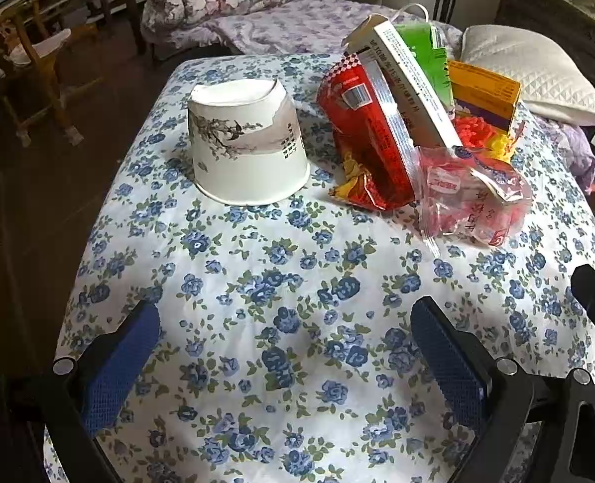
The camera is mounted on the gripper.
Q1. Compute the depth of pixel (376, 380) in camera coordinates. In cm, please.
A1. 15.5 centimetres

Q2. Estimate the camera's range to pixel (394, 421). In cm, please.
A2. 14.2 centimetres

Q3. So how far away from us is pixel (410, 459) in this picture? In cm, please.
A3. 13.0 centimetres

